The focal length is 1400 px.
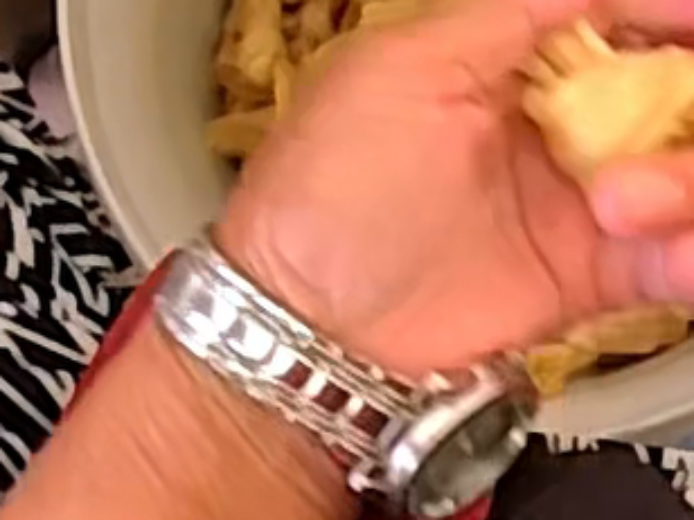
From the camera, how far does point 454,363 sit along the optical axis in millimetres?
271

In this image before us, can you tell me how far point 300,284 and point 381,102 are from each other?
0.037 meters

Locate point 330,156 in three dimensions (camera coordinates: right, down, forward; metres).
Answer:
(-0.003, -0.019, 0.260)

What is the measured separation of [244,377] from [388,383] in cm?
2.7

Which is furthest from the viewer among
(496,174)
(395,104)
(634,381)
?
(634,381)

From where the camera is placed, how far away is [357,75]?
0.860 feet

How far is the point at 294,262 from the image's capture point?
0.259m

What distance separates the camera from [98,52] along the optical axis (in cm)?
43.7

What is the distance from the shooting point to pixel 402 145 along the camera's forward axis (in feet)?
0.847

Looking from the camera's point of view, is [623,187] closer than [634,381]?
Yes

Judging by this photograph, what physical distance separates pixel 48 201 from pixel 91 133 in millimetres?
40

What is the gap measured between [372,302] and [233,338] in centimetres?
2.7

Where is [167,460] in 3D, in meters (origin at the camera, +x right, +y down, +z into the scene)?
(-0.034, 0.038, 0.265)

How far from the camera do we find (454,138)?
26.7 cm

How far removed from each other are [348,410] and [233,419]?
22 mm

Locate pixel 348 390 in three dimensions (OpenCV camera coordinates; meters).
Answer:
(0.000, 0.025, 0.264)

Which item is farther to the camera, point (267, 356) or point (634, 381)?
point (634, 381)

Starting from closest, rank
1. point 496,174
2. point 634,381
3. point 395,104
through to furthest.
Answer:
point 395,104 < point 496,174 < point 634,381

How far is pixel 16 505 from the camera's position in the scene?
271 millimetres

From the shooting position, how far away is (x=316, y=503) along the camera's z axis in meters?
0.271

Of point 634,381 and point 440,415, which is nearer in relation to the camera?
point 440,415

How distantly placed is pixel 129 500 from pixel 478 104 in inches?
3.99

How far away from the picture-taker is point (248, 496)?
10.47 inches
